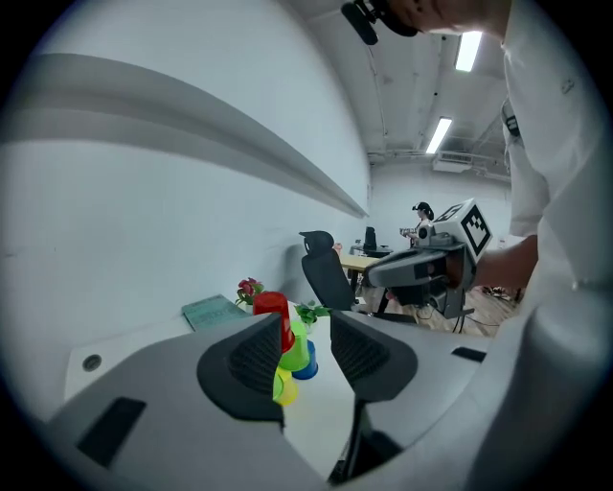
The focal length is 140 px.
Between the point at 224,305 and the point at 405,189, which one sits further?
the point at 405,189

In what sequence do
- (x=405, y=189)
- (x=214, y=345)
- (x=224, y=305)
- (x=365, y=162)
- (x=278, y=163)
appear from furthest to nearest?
(x=405, y=189)
(x=365, y=162)
(x=278, y=163)
(x=224, y=305)
(x=214, y=345)

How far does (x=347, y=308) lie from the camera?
88.9 cm

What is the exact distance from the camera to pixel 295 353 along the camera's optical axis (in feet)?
0.711

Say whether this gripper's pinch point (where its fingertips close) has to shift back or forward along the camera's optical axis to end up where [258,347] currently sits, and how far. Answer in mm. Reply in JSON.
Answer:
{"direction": "back", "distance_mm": 40}

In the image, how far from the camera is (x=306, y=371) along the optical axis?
0.845 ft

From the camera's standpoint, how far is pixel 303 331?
0.755 ft

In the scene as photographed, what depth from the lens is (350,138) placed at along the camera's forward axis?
1.692m

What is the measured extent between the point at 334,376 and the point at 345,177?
1.663 meters

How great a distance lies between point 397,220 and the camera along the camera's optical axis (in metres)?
3.835

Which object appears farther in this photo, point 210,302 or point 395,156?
point 395,156

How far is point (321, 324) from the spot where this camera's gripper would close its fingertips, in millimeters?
418

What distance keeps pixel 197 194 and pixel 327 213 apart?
1.254 m

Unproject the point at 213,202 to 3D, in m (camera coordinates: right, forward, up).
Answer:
(-0.359, 0.493, 0.157)

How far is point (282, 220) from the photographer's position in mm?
880

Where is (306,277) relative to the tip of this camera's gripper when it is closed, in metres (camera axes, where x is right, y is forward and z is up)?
(-0.004, 0.615, -0.121)

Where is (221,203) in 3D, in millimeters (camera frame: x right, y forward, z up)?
(-341, 526, 160)

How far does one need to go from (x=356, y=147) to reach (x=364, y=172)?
0.880 meters

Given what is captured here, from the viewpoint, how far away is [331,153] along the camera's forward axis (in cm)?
110.7

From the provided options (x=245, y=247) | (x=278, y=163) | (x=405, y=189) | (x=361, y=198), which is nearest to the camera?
(x=245, y=247)

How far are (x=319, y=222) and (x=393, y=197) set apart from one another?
371.3 cm

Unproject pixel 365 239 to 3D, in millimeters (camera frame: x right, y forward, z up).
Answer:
(1742, 4073, 123)

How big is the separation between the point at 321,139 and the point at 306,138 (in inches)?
10.28

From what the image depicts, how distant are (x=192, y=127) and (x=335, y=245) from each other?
57.88 inches

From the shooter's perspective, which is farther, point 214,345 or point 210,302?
point 210,302

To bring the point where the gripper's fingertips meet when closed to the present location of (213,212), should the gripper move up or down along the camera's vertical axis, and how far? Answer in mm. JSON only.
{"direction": "up", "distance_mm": 174}

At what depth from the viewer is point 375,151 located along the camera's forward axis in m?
3.314
